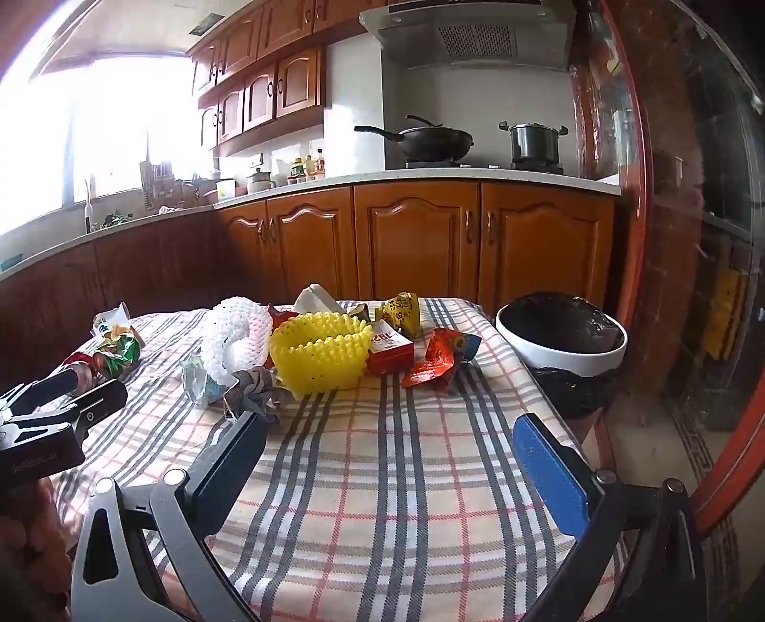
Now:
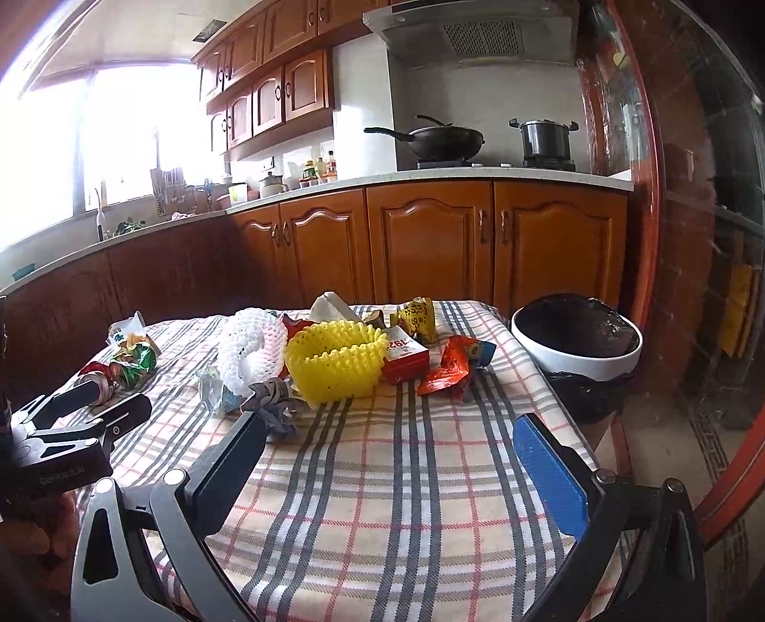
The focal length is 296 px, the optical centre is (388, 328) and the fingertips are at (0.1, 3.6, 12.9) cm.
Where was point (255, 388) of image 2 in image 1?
[239, 376]
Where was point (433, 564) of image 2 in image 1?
[420, 555]
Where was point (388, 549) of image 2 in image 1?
[374, 540]
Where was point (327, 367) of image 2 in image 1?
[312, 357]
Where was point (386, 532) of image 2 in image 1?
[372, 523]
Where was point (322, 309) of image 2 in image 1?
[307, 301]
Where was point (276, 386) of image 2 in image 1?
[260, 375]
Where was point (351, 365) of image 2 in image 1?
[335, 356]
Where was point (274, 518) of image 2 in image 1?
[257, 509]
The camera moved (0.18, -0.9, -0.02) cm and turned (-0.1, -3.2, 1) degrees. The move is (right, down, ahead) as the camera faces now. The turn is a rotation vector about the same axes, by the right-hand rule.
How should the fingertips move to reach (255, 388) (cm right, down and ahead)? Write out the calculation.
In image 1: (239, 376)
Lens distortion: too large to triangulate
Estimated depth ≈ 22.7 cm
Right of the camera ≈ -11.2 cm
Down from the camera ≈ 5.1 cm
From the fingertips = (right, down, depth) - fingertips = (-11.2, 5.1, 22.7) - (0.1, 3.6, 12.9) = (-11.3, 1.5, 9.8) cm
Between the fingers? no
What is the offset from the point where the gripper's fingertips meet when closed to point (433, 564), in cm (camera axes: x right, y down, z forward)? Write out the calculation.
In image 1: (420, 555)
Lens distortion: too large to triangulate
Estimated depth ≈ 13.5 cm
Right of the camera ≈ 2.7 cm
Down from the camera ≈ 14.3 cm
From the fingertips = (right, down, depth) - fingertips = (2.7, 14.3, 13.5) - (0.1, 3.6, 12.9) = (2.6, 10.7, 0.6) cm
Between the fingers? no
